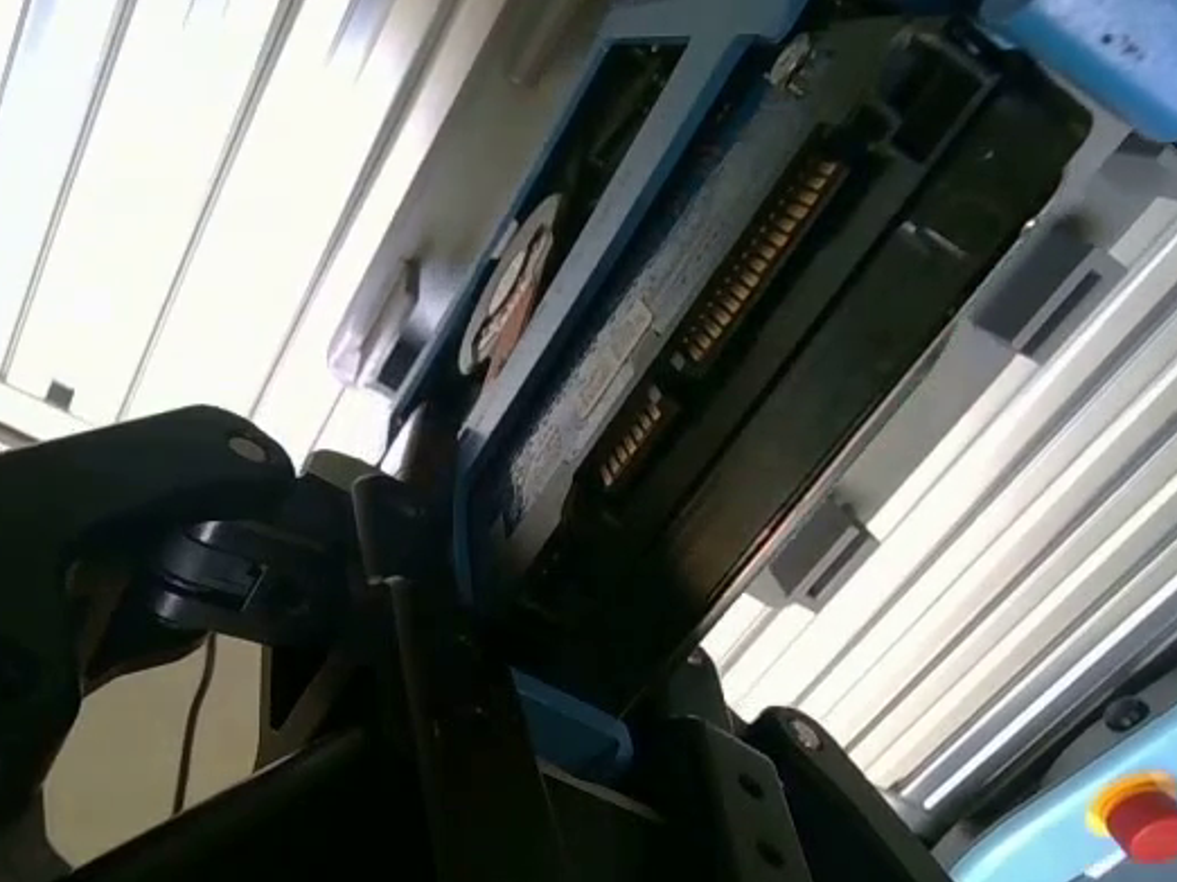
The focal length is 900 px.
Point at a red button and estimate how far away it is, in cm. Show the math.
Pixel: (1151, 826)
Endpoints: (1149, 792), (1149, 862)
Span in pixels = 862 − 792 = 70 px
True span ≈ 2.8 cm
Depth = focal length × true span ÷ span in pixels = 900 × 2.8 ÷ 70 = 36.0 cm
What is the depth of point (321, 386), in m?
0.311
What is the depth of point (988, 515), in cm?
34.0
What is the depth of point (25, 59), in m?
0.258
